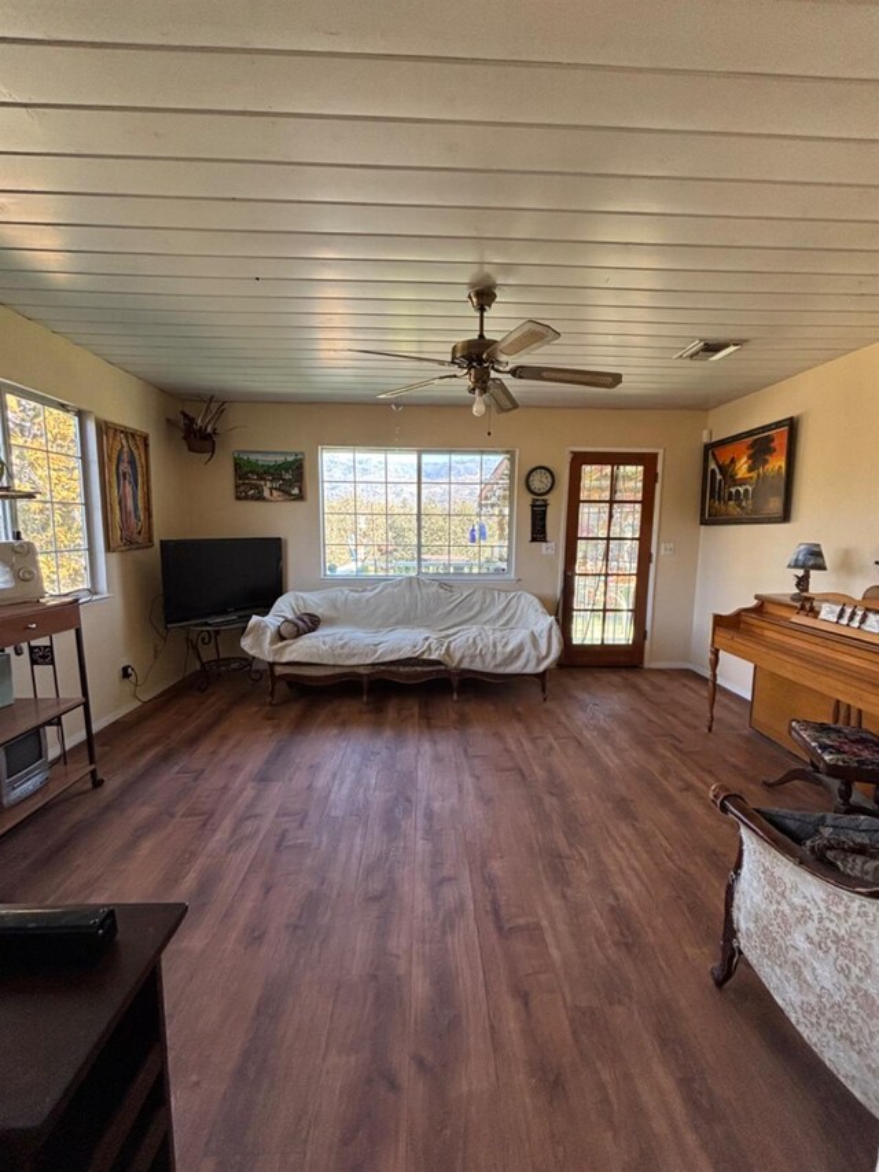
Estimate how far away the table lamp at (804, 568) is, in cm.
293.9
